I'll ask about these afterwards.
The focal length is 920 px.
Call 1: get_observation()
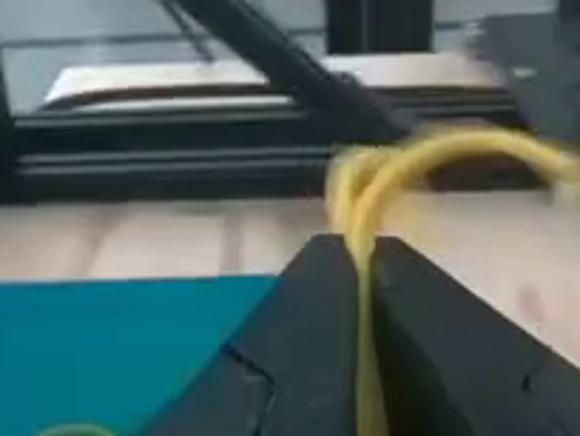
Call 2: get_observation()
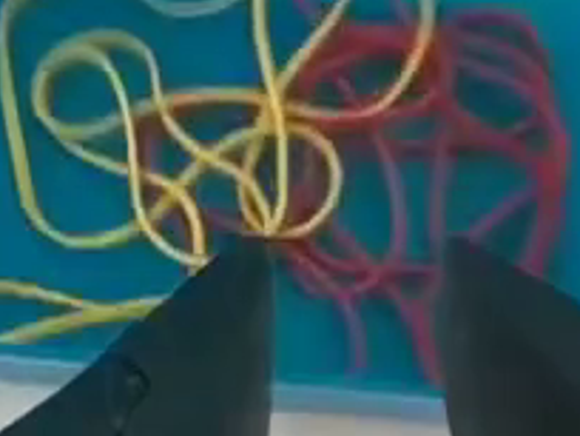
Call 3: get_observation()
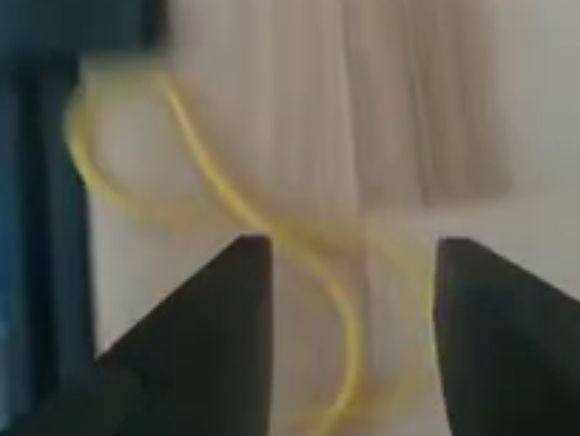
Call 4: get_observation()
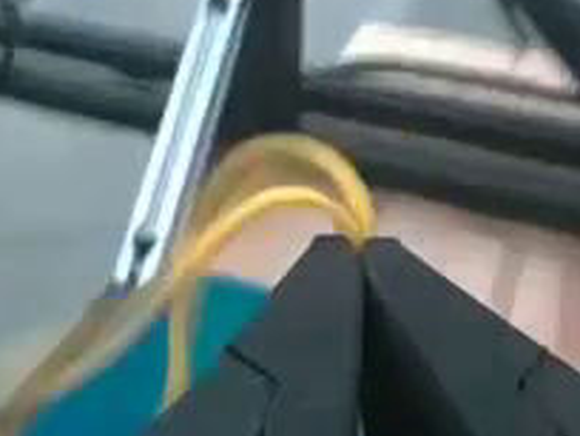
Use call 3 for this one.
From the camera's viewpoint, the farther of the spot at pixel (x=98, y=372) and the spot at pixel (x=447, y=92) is the spot at pixel (x=447, y=92).
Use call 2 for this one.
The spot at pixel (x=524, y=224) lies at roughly 22.4 cm from the camera.
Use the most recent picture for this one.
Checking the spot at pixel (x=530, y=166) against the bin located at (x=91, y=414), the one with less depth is the bin located at (x=91, y=414).
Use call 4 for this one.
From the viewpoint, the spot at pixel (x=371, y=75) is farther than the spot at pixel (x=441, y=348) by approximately 44.8 cm.
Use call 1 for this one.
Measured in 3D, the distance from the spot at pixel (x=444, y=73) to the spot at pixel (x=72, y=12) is 228.6 cm.
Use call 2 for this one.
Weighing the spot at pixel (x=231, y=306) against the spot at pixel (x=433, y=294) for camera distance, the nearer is the spot at pixel (x=231, y=306).
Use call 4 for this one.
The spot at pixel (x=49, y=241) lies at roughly 173.3 cm from the camera.
